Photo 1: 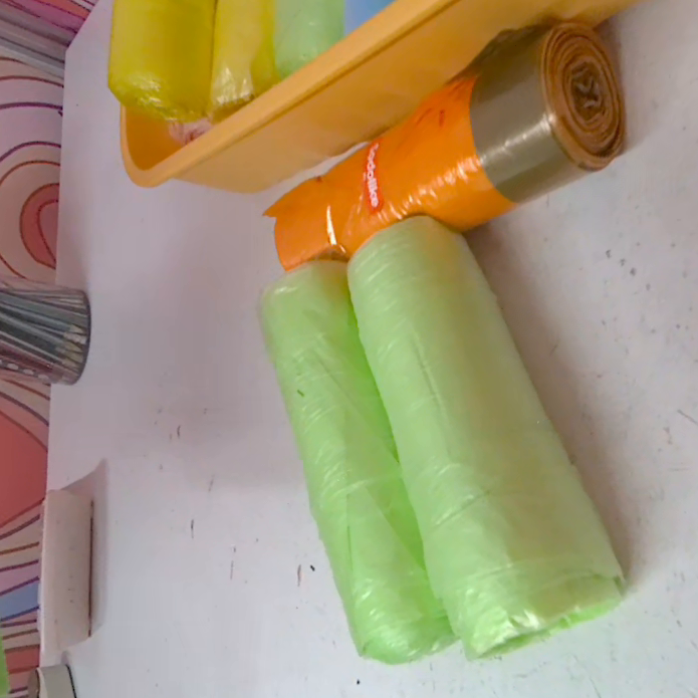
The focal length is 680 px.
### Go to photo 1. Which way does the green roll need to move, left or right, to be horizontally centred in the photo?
left

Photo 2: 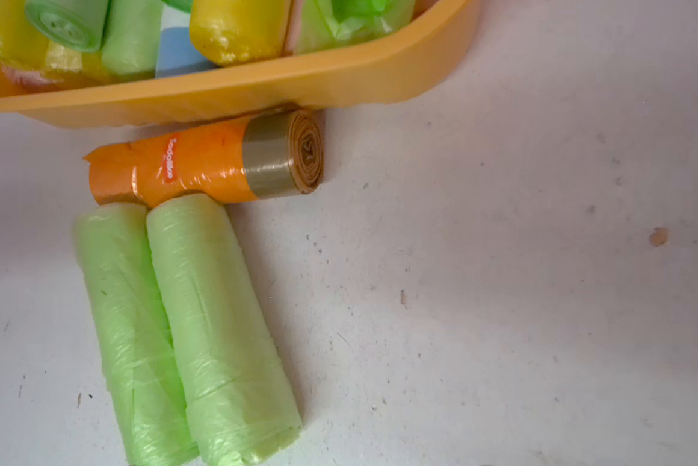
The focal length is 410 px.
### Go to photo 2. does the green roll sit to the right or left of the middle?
left

